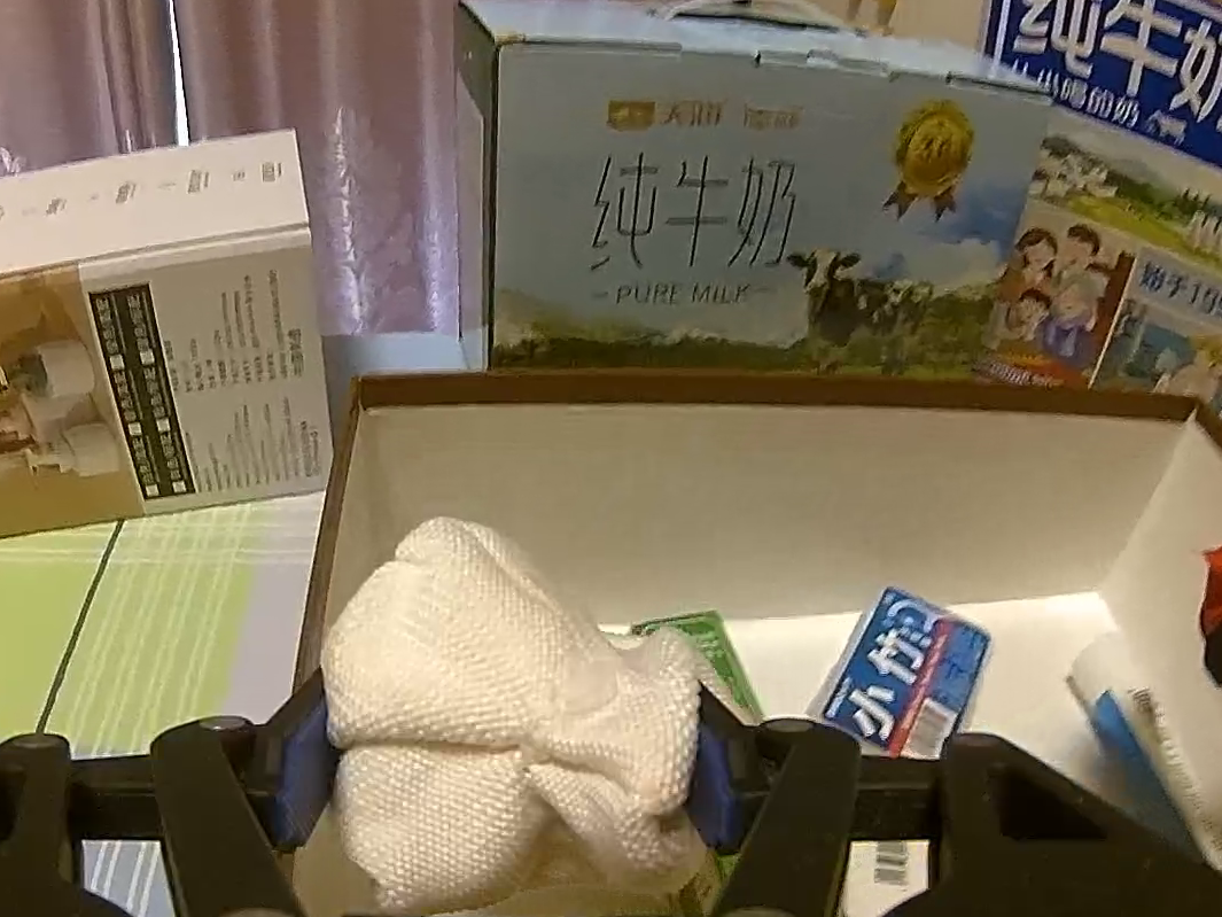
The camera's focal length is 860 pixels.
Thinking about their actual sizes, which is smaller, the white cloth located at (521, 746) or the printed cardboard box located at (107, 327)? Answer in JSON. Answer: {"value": "white cloth"}
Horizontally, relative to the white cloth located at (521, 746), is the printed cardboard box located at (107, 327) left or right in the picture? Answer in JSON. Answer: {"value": "left"}
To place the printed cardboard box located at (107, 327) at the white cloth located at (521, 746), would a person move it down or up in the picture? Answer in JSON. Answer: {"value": "down"}
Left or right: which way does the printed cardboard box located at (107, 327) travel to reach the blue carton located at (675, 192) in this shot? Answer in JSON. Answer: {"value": "right"}
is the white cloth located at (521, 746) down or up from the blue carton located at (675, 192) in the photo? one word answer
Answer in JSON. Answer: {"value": "down"}
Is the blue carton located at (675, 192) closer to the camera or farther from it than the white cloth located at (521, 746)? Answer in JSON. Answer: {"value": "farther"}
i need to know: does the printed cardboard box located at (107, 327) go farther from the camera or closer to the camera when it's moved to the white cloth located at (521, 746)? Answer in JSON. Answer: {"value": "closer"}
